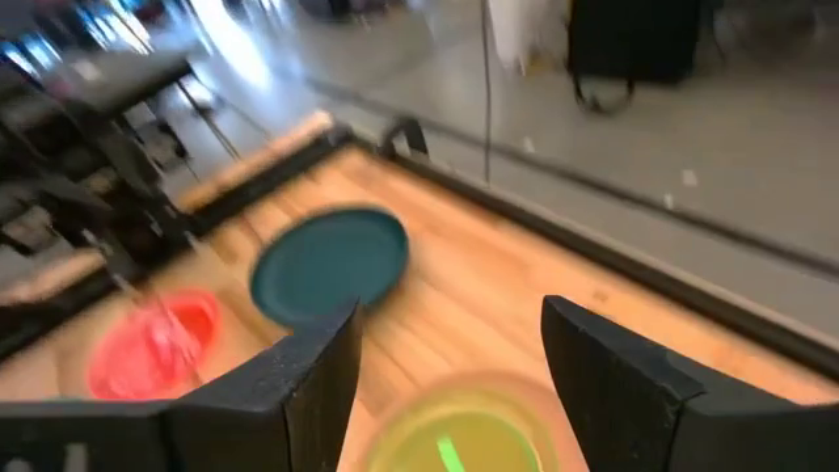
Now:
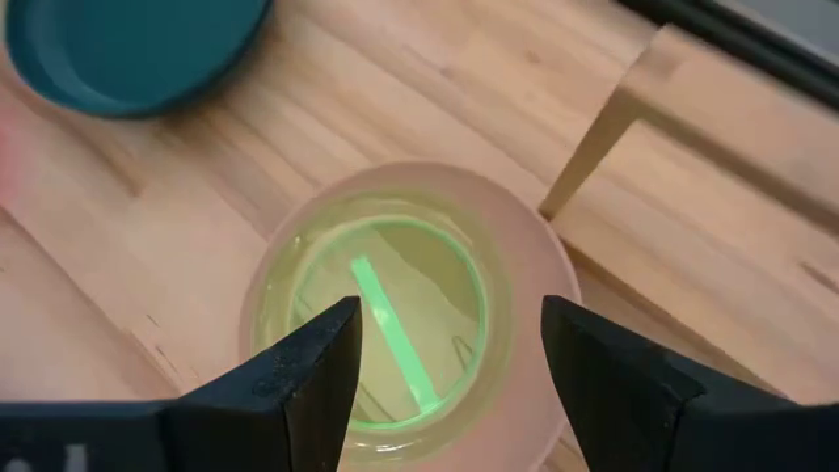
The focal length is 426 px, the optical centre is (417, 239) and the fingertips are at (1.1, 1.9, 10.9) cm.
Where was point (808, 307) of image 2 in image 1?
out of view
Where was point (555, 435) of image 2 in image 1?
out of view
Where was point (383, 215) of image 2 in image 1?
[463, 407]
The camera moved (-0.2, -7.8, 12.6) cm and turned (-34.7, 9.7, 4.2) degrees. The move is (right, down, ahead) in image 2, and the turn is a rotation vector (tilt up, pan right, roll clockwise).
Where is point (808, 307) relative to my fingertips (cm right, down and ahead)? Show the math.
In image 1: out of view, so can't triangulate
Estimated depth: about 22.9 cm
Right of the camera: about 21.3 cm
Down from the camera: about 3.7 cm
Offset = (right, down, depth) - fingertips = (21.3, 3.7, 22.9) - (1.1, 1.9, 10.9) = (20.2, 1.8, 12.0) cm
Between the fingers? no
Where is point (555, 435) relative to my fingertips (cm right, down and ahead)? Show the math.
In image 1: out of view, so can't triangulate
Estimated depth: about 22.0 cm
Right of the camera: about 7.2 cm
Down from the camera: about 10.3 cm
Offset = (right, down, depth) - fingertips = (7.2, 10.3, 22.0) - (1.1, 1.9, 10.9) = (6.1, 8.4, 11.1) cm
Between the fingers? no
